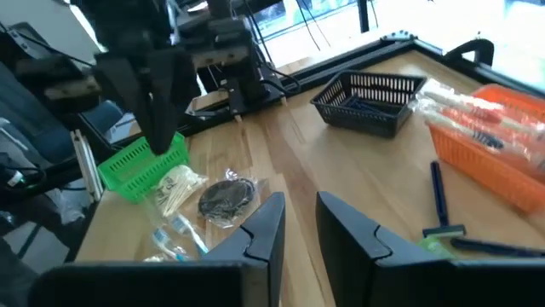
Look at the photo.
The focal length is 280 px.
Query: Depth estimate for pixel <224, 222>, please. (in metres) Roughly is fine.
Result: approximately 0.40 metres
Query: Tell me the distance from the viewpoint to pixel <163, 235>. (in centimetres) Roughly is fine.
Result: approximately 41 centimetres
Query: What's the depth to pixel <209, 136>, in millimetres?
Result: approximately 599 millimetres
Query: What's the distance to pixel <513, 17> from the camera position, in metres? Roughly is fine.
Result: approximately 2.24 metres
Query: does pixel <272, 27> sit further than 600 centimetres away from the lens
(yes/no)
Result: no
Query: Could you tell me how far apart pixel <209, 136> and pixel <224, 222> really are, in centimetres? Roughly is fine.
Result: approximately 25 centimetres
